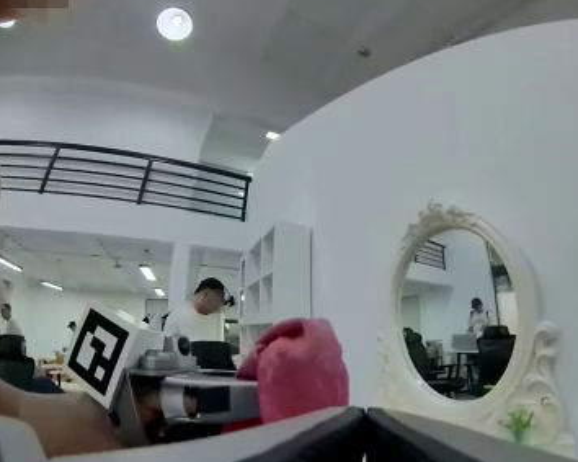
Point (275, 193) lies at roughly 286.0 centimeters from the camera.
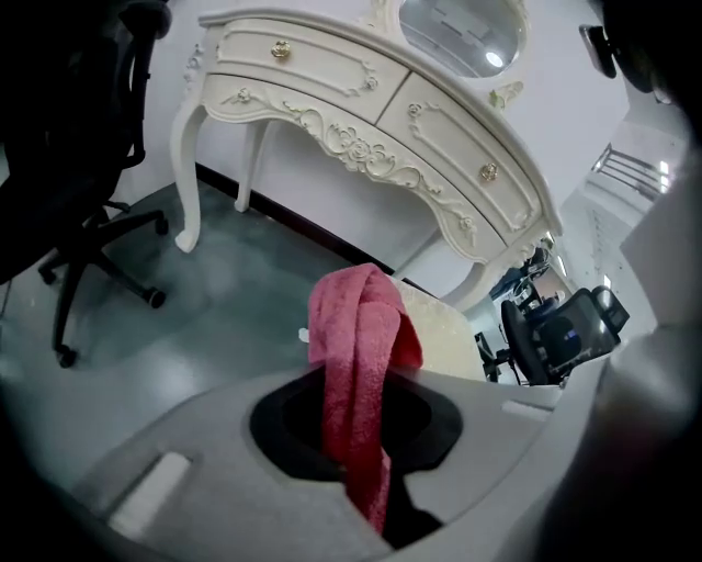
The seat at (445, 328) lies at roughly 28.8 centimeters from the camera.
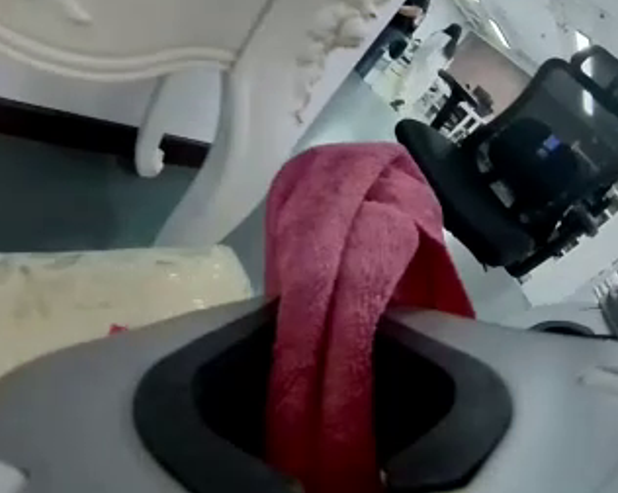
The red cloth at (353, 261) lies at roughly 9.5 centimeters from the camera.
